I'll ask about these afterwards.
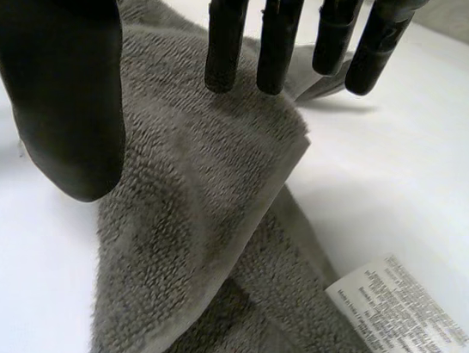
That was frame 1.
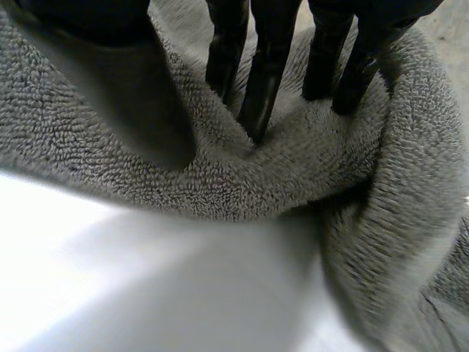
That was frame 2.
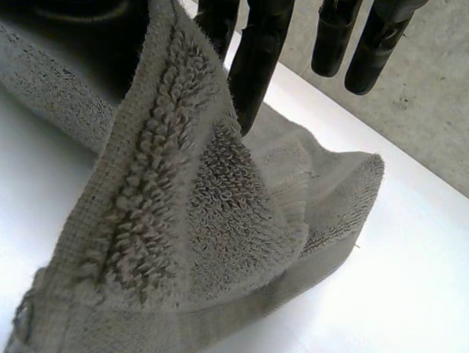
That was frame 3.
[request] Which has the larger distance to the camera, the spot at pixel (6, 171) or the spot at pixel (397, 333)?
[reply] Of the spot at pixel (6, 171) and the spot at pixel (397, 333), the camera is farther from the spot at pixel (397, 333).
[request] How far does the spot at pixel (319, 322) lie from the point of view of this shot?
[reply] The picture puts the spot at pixel (319, 322) at a depth of 0.225m.
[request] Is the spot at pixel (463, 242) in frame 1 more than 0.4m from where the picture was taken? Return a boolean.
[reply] false
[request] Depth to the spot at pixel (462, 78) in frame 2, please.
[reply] The spot at pixel (462, 78) in frame 2 has a depth from the camera of 0.481m.
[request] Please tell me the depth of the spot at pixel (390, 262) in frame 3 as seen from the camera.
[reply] The distance from the camera to the spot at pixel (390, 262) in frame 3 is 0.317m.
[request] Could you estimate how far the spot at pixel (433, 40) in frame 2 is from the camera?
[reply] The depth at the spot at pixel (433, 40) in frame 2 is 0.495m.
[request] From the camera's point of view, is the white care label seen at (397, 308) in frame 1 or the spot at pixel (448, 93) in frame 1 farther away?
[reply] From the camera's viewpoint, the farther of the spot at pixel (448, 93) in frame 1 and the white care label seen at (397, 308) in frame 1 is the spot at pixel (448, 93) in frame 1.
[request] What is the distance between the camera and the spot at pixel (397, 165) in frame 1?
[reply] The depth at the spot at pixel (397, 165) in frame 1 is 0.299m.
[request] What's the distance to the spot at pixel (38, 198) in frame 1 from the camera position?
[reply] From where the picture was taken, the spot at pixel (38, 198) in frame 1 is about 0.221m away.
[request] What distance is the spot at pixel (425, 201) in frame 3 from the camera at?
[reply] In camera coordinates, the spot at pixel (425, 201) in frame 3 has a depth of 0.491m.
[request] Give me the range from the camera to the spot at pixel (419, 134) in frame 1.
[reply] From the look of it, the spot at pixel (419, 134) in frame 1 is 0.345m from the camera.
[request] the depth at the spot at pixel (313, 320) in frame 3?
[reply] In camera coordinates, the spot at pixel (313, 320) in frame 3 has a depth of 0.224m.
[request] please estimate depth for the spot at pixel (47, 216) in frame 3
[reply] From the look of it, the spot at pixel (47, 216) in frame 3 is 0.191m from the camera.
